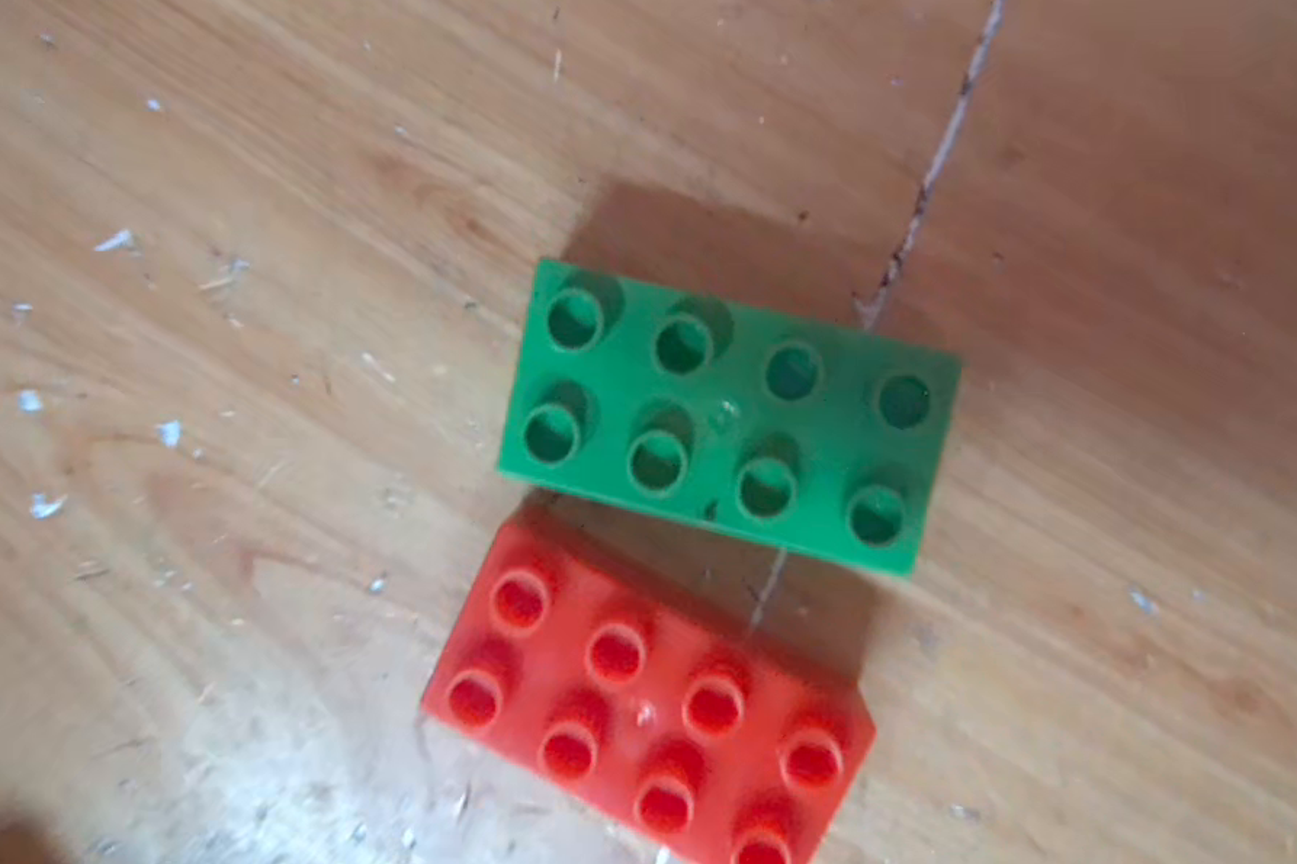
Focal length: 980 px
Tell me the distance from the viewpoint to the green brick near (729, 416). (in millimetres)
Close to 147 millimetres.
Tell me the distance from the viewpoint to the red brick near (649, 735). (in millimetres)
Close to 151 millimetres.
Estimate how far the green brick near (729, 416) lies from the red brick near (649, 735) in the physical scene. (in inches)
I get 2 inches.
